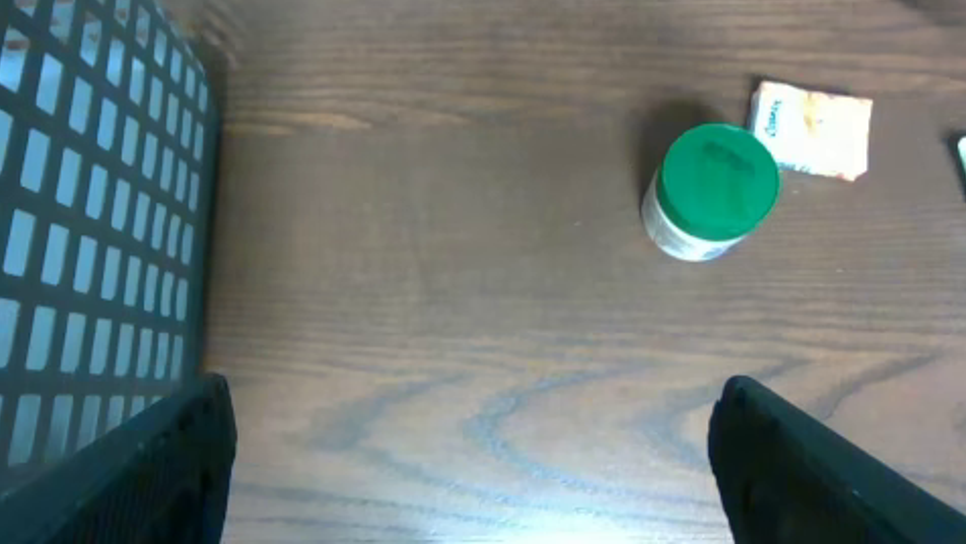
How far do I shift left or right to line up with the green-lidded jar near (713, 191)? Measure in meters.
0.138m to the right
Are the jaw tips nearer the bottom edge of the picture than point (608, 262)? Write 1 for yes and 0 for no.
1
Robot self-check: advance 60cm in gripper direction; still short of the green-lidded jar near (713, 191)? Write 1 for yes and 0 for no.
0
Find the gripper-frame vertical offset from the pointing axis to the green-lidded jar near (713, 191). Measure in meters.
0.098m down
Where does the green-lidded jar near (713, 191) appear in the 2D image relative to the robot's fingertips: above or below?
above
